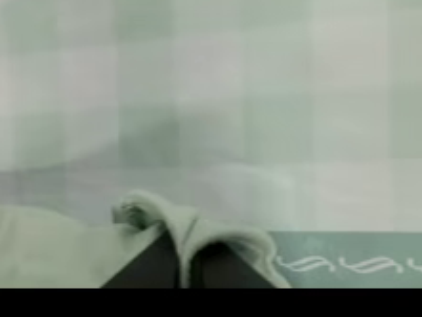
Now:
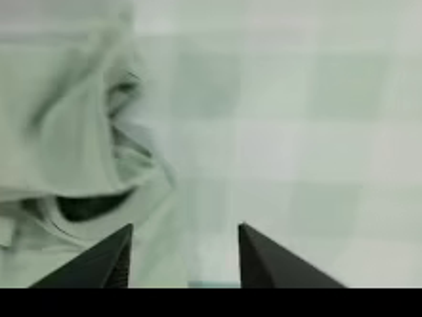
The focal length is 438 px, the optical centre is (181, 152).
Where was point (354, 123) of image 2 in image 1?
out of view
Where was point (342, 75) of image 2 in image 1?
out of view
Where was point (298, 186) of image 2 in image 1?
[394, 96]
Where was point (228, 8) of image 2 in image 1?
out of view
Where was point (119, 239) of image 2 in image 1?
on the gripper
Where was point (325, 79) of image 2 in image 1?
out of view
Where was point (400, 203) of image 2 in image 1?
out of view
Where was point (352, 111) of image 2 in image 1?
out of view
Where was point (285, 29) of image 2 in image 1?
out of view
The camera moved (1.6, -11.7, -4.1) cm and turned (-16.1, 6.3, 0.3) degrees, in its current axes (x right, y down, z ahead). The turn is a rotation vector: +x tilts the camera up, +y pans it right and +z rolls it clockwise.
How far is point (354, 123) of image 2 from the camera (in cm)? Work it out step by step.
Match in image 1: out of view, so can't triangulate
Estimated depth ≈ 25.4 cm
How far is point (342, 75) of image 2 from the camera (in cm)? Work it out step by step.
Match in image 1: out of view, so can't triangulate
Estimated depth ≈ 24.6 cm
